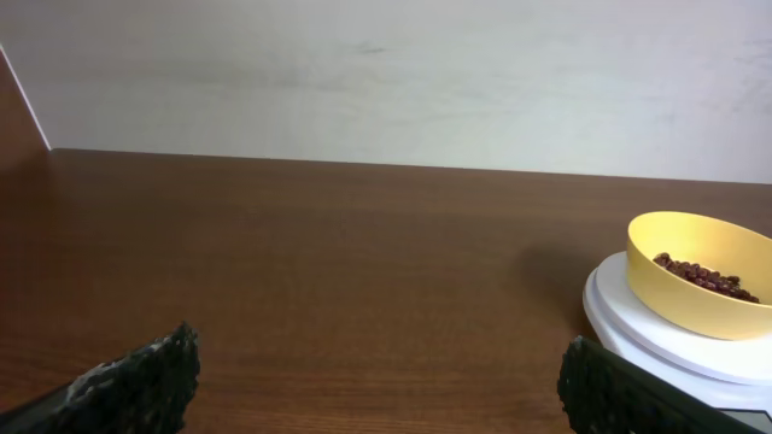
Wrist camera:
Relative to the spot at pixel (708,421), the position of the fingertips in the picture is higher.
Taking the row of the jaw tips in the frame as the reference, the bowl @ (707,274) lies above it.
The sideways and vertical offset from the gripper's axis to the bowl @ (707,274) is 273mm right and 116mm down.
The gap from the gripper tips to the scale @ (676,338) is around 288mm.
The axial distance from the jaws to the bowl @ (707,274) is 205mm.
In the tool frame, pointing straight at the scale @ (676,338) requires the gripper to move down.
